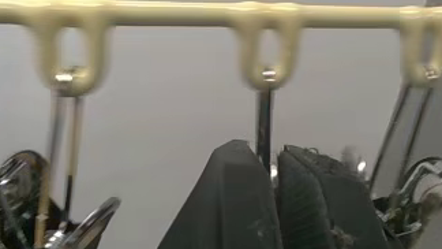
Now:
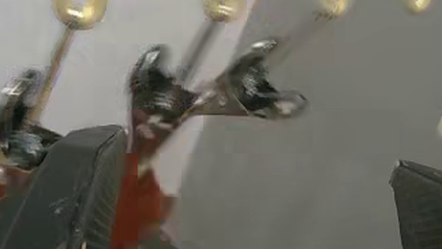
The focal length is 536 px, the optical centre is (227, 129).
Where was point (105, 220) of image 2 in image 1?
on the gripper
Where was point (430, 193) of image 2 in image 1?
on the gripper
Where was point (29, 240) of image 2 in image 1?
on the gripper
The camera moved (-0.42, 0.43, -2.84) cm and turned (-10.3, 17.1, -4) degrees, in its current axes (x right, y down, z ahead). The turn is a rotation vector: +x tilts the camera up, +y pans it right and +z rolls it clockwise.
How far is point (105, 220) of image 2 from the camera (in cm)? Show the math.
Same point in image 1: it moves with the camera, so can't triangulate
Depth ≈ 8.7 cm
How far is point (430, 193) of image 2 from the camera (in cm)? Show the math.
Same point in image 1: it moves with the camera, so can't triangulate
Depth ≈ 9.2 cm
